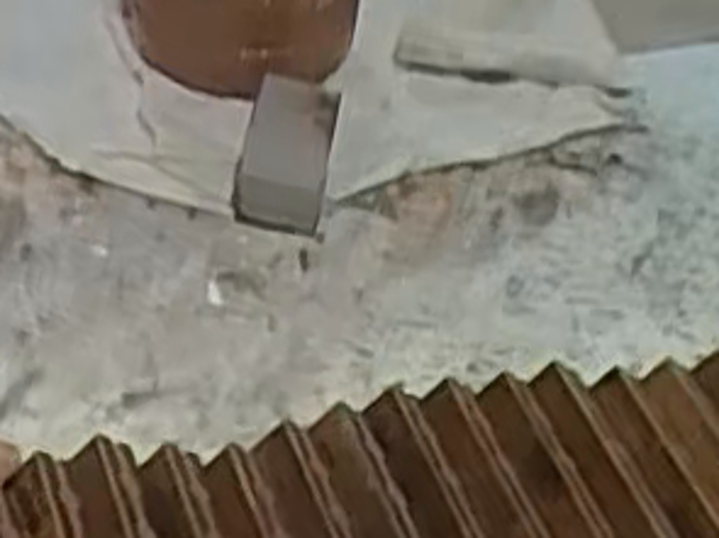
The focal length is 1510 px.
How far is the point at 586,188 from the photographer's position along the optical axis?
2.186ft

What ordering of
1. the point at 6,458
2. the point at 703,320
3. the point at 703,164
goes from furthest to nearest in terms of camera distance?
the point at 703,164, the point at 703,320, the point at 6,458

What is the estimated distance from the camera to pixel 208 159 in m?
0.647

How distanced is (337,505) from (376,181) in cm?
22.1

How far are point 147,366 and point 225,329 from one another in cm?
4.3

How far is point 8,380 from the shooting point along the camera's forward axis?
0.540 meters

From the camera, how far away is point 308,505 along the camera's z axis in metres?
0.470

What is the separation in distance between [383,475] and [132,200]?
206 millimetres

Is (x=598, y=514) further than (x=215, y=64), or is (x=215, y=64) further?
(x=215, y=64)

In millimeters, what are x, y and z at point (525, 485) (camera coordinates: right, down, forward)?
(53, 69, 484)

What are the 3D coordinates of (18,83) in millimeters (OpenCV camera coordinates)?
(-154, -84, 682)

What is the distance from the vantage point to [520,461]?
19.49 inches

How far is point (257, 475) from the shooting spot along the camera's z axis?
479 mm

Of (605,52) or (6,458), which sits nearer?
(6,458)

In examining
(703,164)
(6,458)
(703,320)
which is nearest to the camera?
(6,458)

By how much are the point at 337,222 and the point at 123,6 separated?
20.4 cm

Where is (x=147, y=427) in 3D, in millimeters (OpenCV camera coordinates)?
(-77, 57, 542)

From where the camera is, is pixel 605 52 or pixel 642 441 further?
pixel 605 52

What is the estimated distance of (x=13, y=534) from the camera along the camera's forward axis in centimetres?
44.2

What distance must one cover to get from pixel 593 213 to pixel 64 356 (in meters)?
0.236

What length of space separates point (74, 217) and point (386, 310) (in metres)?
0.136

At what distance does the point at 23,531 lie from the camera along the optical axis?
1.456 ft

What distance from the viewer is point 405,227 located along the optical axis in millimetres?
639
